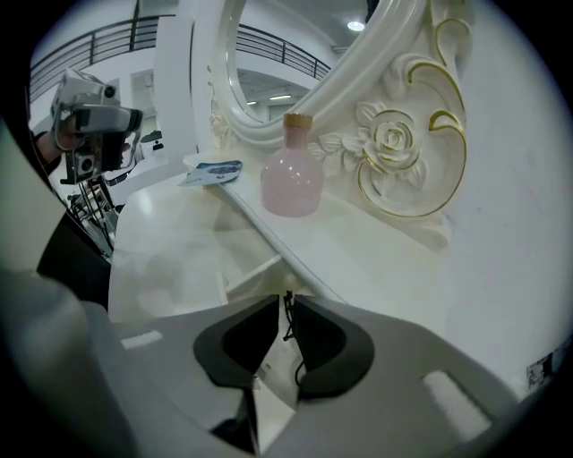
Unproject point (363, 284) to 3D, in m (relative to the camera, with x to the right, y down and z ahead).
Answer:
(0.065, 0.047, 0.100)

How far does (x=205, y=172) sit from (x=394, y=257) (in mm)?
355

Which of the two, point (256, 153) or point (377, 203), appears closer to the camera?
point (377, 203)

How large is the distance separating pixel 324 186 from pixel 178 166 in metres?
1.194

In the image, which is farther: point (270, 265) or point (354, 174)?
point (354, 174)

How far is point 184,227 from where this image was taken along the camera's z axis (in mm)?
261

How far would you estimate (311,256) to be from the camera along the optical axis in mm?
119

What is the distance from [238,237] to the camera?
9.95 inches

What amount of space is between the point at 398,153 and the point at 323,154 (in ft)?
0.354

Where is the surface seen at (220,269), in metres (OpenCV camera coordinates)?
(-0.105, 0.065, 0.198)

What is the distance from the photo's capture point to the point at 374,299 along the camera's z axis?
0.295 ft

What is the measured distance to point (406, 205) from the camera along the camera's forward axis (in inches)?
4.97

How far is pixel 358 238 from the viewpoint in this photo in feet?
0.462

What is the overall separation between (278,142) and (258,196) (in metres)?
0.117

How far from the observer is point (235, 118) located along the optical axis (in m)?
0.273

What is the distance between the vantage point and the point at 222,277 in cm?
10.9

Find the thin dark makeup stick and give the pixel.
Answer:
(287, 321)
